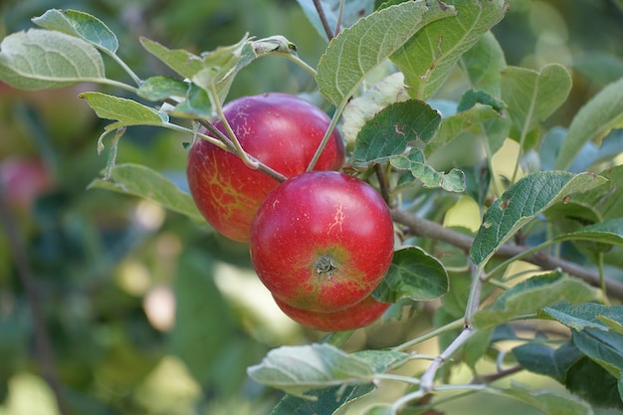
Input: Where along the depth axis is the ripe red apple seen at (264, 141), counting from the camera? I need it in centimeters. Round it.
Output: About 57 centimeters
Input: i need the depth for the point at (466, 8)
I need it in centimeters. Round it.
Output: About 54 centimeters
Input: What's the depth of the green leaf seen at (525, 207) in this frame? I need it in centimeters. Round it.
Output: About 55 centimeters
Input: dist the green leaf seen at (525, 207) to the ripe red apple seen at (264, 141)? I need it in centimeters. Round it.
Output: About 13 centimeters
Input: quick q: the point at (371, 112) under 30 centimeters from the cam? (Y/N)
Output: N
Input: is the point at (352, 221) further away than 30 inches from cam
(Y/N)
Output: N
